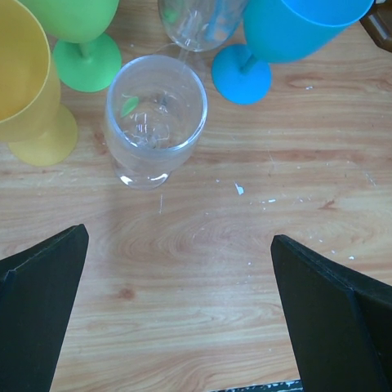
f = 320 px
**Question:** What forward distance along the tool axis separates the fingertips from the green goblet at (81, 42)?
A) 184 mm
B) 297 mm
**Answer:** A

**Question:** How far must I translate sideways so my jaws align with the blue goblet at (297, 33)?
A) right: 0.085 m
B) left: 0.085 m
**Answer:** A

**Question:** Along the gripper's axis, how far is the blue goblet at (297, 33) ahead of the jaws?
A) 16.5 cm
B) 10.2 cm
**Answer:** A

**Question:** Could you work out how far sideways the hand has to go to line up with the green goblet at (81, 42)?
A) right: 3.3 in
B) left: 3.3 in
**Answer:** B

